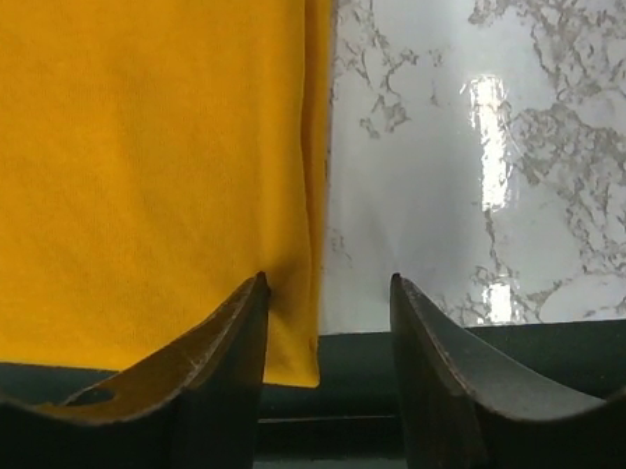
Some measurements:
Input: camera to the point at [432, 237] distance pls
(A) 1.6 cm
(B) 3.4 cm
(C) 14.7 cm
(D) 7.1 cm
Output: C
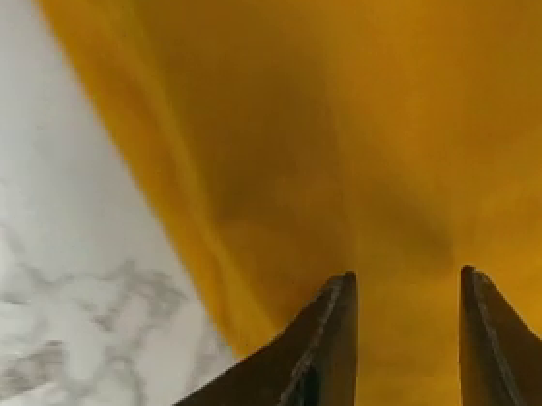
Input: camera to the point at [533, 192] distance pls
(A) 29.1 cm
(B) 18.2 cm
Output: B
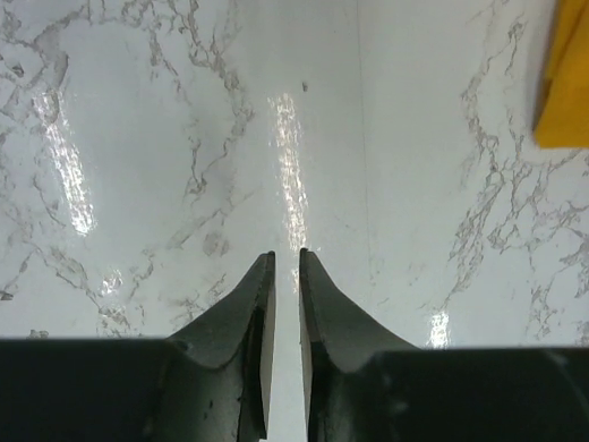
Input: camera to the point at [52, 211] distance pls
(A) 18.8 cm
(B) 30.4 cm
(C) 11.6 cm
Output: A
